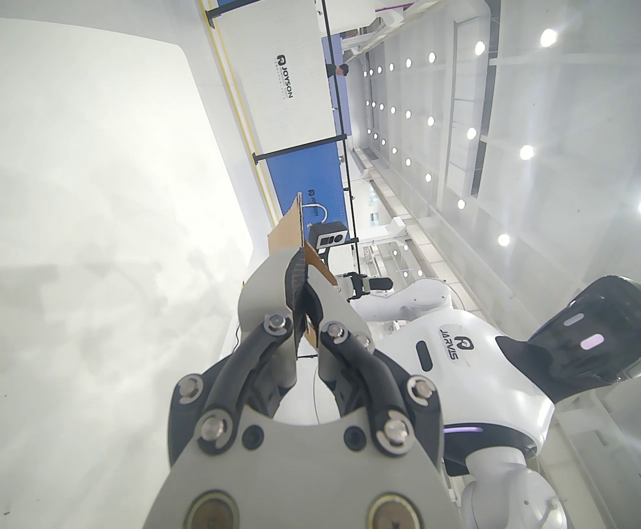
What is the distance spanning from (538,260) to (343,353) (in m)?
5.515

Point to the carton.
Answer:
[284, 232]

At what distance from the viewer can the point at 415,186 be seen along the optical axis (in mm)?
6910

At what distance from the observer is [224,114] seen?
7.751ft

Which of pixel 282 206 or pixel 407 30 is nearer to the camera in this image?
pixel 282 206

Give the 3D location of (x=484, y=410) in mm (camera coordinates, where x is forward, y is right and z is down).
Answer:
(383, 299, 238)

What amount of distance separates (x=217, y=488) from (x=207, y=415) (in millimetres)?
16

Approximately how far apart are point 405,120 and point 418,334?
7782mm

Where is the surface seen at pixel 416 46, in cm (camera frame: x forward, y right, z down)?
(529.8, 260.6, -525.4)

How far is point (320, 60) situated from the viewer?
2437 mm

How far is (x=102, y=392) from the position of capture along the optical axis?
26.6 centimetres

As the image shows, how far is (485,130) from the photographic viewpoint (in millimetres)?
4479

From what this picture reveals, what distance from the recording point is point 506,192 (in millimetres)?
4351

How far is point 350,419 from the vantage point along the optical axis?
0.065 metres

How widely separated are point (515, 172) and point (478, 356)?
5.372 meters

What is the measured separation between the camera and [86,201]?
0.280 metres

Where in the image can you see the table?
(99, 174)

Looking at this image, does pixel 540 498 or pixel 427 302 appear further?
pixel 427 302

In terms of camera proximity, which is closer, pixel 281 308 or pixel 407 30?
pixel 281 308
